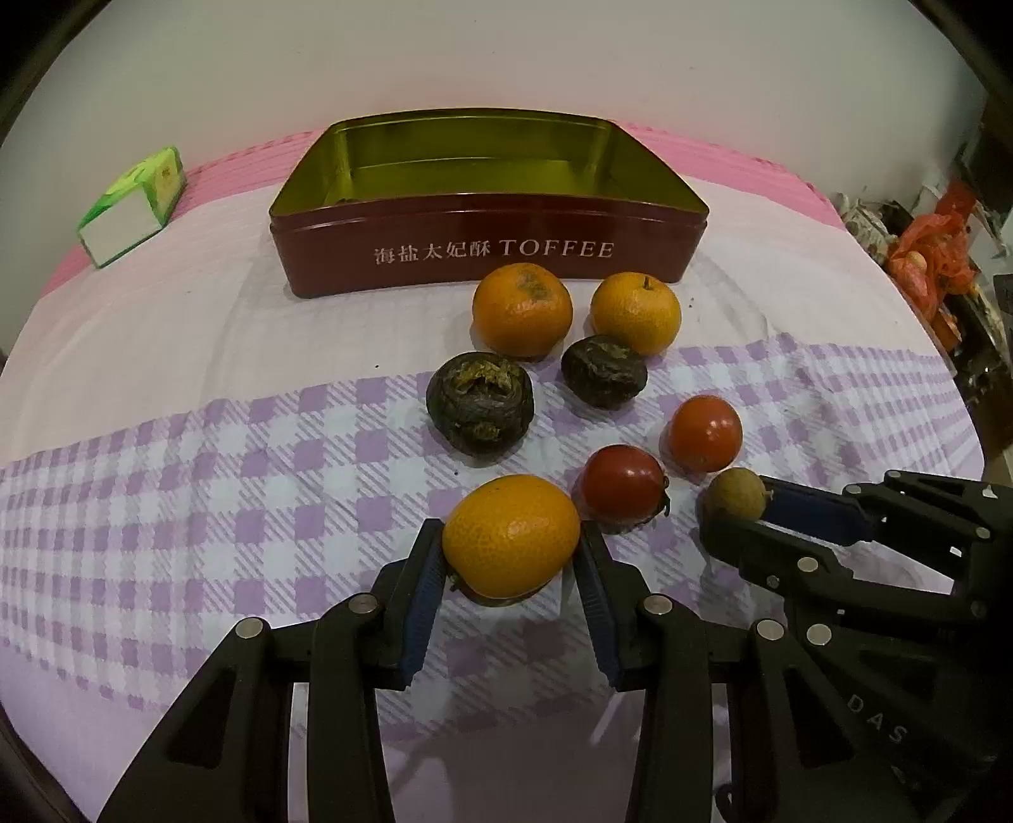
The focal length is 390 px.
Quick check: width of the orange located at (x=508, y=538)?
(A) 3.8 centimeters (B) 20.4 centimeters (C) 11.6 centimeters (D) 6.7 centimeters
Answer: A
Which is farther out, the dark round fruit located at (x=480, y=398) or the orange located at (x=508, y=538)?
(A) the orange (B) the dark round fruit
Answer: B
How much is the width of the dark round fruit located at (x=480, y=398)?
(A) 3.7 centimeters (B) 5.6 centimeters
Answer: A
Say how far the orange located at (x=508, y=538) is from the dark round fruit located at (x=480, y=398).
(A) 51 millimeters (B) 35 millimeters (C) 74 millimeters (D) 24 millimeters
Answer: A
